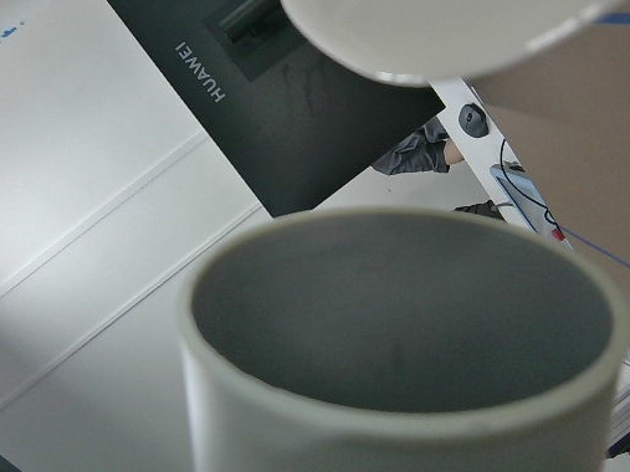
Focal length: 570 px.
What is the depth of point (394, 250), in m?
0.146
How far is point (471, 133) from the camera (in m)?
1.272
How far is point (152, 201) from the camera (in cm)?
268.5
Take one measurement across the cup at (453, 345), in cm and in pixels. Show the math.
True size ≈ 8.4 cm
Opposite edges: (182, 345), (625, 345)
Size in pixels = 625 − 182 = 443 px
